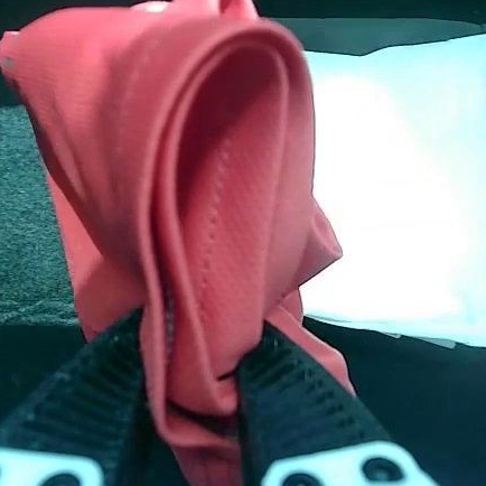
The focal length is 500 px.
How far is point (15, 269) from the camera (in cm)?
26.0
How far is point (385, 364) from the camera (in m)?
0.287
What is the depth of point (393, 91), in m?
0.277
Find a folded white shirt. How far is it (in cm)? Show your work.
Location: (407, 180)
Edge pixels: (407, 46), (407, 334)
Apparent size = 334 − 46 = 288 px
Real size ≈ 15.9 cm
Depth = focal length × real size ÷ apparent size = 500 × 15.9 ÷ 288 = 27.6 cm
